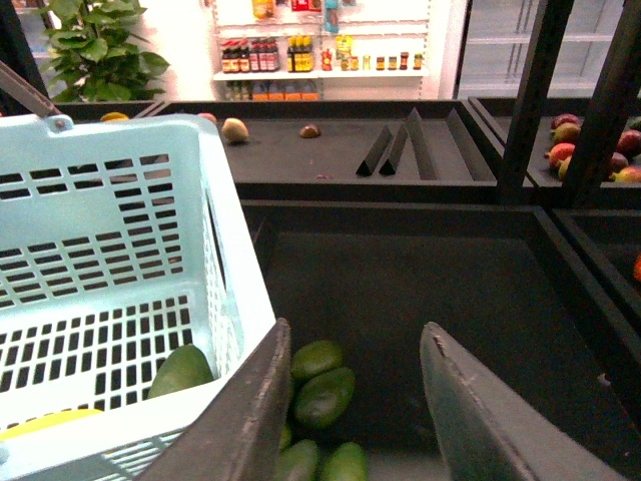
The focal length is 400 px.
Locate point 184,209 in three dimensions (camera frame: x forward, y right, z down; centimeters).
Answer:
(39.4, -13.5, -3.5)

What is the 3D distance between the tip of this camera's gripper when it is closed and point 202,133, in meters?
0.284

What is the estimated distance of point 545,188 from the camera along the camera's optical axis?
0.871 meters

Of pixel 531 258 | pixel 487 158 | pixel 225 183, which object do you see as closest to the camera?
pixel 225 183

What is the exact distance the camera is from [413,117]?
141.6 centimetres

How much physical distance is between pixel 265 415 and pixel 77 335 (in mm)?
410

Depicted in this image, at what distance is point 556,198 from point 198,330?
0.820 metres

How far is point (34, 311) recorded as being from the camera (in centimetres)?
41.0

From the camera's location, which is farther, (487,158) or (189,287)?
(487,158)

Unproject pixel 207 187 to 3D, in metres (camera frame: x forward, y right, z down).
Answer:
(0.297, -0.084, -0.043)

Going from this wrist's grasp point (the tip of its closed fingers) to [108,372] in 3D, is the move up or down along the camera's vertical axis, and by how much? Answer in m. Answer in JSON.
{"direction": "down", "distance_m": 0.097}

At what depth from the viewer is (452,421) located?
81 mm

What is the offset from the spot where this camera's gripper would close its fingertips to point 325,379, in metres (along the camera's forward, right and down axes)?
(0.425, -0.002, 0.154)

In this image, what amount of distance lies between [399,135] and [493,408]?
4.344 feet

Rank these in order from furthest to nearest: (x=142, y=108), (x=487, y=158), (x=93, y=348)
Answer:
(x=142, y=108) → (x=487, y=158) → (x=93, y=348)

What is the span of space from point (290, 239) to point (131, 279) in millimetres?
467

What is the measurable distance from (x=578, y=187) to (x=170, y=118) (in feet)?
2.722

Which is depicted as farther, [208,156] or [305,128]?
[305,128]

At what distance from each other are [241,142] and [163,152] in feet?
3.391

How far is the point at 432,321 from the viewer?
0.673m

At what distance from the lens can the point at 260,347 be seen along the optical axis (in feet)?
0.281

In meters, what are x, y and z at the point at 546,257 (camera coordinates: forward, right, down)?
(0.766, 0.436, 0.023)

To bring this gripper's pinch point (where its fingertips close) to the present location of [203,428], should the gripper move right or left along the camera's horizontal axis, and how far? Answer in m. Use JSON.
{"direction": "left", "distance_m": 0.027}

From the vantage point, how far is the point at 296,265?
2.632ft

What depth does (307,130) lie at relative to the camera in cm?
137.5

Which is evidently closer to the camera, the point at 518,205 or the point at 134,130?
the point at 134,130

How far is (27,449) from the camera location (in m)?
0.146
